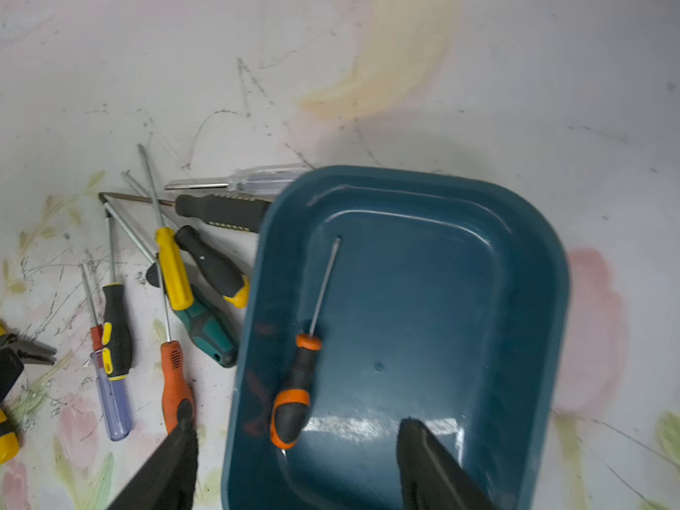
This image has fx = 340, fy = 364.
By how much, and which way, is the yellow plastic-handled screwdriver at (x=169, y=252) off to the side of the gripper? Report lengths in centimetres. Tell me briefly.
Answer:
Close to 10 cm to the left.
Is the yellow plastic-handled screwdriver at (x=169, y=252) still farther away than 40 cm along the line the tool tip is pointing? Write 1 for yes and 0 for no.
Answer:
0
